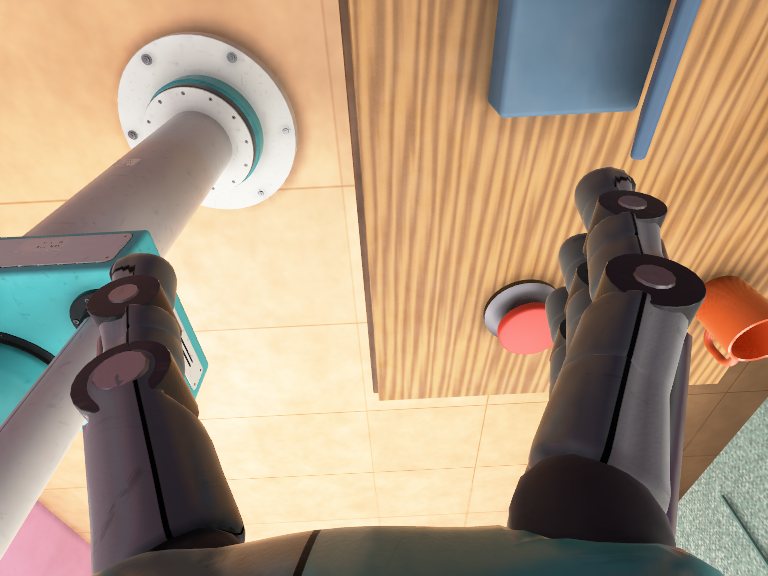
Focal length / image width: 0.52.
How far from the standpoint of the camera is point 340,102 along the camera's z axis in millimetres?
1177

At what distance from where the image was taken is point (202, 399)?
1977 millimetres

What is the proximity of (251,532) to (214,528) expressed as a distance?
3412 mm

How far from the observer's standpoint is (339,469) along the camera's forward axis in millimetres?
2413

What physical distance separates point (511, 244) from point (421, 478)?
2.310m

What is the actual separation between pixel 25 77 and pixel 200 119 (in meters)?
0.542

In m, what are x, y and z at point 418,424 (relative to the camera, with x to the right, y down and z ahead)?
(0.179, 0.710, 2.159)

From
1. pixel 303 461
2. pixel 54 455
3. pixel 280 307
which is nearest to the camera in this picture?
pixel 54 455

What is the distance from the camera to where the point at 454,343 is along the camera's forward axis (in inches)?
25.57

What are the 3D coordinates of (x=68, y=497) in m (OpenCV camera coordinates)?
(-1.912, 1.269, 2.515)

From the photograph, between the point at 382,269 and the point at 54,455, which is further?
the point at 382,269

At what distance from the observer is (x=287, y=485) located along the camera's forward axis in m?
2.509

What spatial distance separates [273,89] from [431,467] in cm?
214.0

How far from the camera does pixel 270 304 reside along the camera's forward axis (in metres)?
1.628

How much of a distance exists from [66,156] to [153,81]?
0.411m

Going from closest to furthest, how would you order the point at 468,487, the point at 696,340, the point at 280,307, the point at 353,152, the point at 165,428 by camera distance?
the point at 165,428 < the point at 353,152 < the point at 696,340 < the point at 280,307 < the point at 468,487

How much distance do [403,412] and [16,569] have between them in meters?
2.410

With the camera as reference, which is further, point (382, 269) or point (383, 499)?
point (383, 499)

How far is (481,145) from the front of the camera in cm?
45.8

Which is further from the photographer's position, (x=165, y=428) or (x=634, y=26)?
(x=634, y=26)

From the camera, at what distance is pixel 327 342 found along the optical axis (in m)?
1.767

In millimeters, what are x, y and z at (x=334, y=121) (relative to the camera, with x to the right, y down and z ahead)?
(-144, -485, 1208)

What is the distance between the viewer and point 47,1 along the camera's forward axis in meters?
1.013
